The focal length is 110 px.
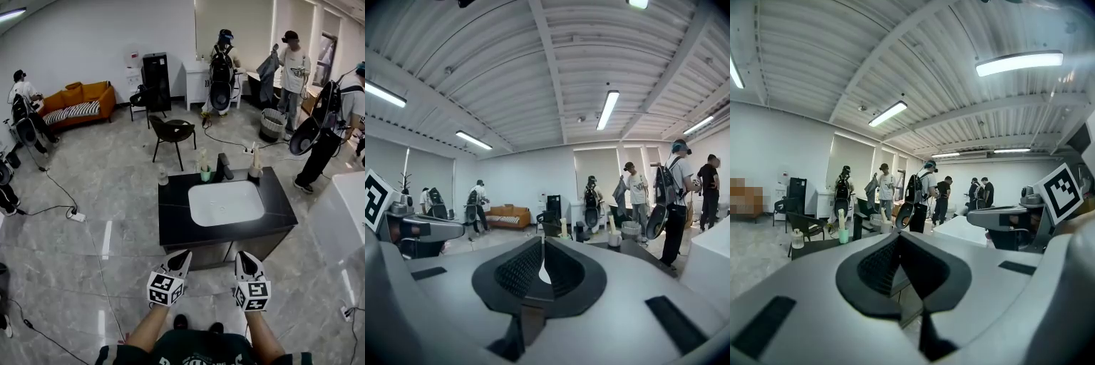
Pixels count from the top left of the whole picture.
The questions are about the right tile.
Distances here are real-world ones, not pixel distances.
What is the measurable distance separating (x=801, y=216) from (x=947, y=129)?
12.308 feet

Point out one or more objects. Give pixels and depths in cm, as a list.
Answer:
- cup (842, 236): 53.9 cm

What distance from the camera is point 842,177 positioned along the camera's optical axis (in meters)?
2.045

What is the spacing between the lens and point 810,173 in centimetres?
219.5

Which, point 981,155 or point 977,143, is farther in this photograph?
point 981,155

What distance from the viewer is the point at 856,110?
2.216 metres

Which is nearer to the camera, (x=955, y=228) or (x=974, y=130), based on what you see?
(x=955, y=228)

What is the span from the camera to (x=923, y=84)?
154.2 centimetres

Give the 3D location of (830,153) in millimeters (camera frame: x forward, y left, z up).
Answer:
(2654, 2343, 851)

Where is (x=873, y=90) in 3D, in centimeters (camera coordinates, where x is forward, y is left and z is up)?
(166.3, 68.3, 174.0)

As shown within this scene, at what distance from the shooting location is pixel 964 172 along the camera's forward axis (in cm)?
503.1

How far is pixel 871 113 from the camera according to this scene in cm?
239.8

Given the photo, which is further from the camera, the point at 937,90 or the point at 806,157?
the point at 806,157

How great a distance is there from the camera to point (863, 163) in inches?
140.74

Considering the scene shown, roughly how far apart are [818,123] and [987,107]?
403.7cm

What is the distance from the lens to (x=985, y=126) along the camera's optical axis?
103.85 inches

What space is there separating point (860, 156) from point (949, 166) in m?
4.063

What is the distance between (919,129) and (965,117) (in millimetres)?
1234
